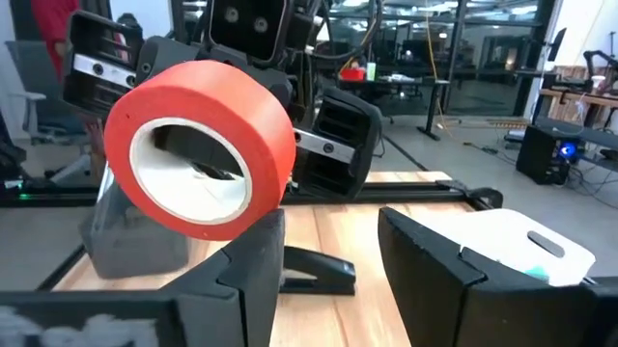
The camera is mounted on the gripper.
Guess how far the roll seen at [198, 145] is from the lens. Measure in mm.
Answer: About 117 millimetres.
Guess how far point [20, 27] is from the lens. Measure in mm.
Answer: About 2697 millimetres.
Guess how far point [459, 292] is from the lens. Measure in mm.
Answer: About 63 millimetres.
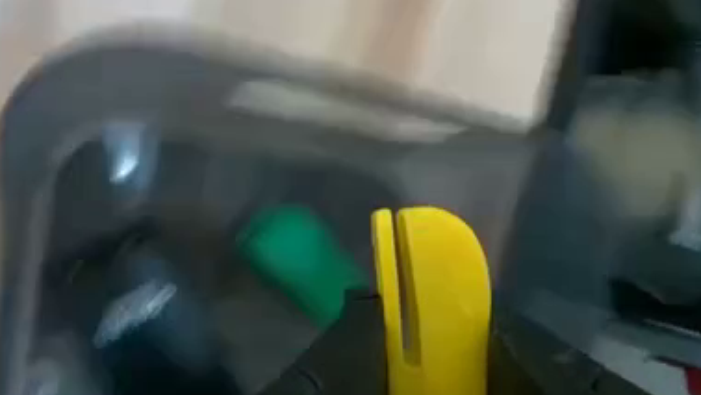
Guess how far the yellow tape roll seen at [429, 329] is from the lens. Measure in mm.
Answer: About 89 millimetres.
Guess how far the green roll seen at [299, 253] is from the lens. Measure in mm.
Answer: About 221 millimetres.
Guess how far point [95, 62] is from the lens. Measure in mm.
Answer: About 217 millimetres.
